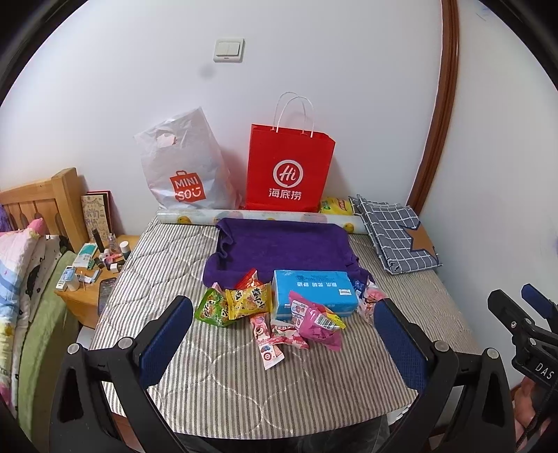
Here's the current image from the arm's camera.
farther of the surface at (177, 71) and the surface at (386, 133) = surface at (386, 133)
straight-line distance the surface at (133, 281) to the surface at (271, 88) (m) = 0.651
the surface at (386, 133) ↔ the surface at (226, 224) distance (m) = 0.644
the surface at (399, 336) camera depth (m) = 0.077
